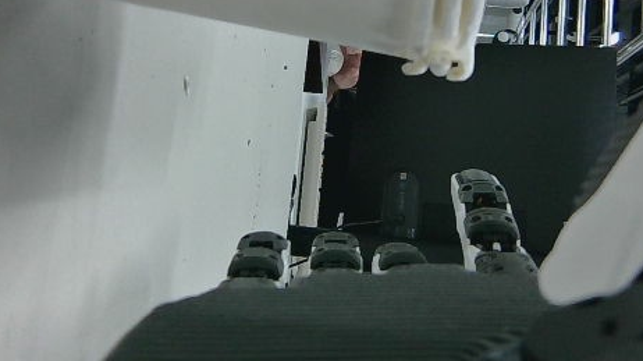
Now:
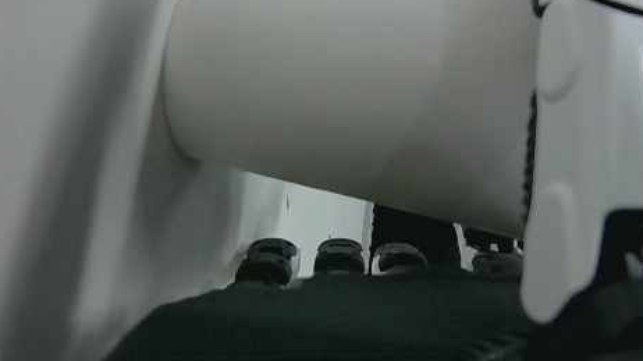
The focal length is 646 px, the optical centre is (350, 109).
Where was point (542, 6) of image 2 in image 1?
on the gripper
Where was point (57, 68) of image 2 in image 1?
out of view
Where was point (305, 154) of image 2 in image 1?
out of view
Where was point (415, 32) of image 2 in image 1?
out of view
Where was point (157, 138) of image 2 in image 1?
out of view
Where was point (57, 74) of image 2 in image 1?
out of view
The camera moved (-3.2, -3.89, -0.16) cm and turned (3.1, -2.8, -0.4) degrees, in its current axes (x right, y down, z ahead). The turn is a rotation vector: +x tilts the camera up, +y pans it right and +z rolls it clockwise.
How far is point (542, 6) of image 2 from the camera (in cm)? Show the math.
Match in image 1: it moves with the camera, so can't triangulate
Depth by eye: about 9.4 cm
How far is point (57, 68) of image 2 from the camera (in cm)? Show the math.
Match in image 1: out of view, so can't triangulate
Depth by eye: about 12.2 cm
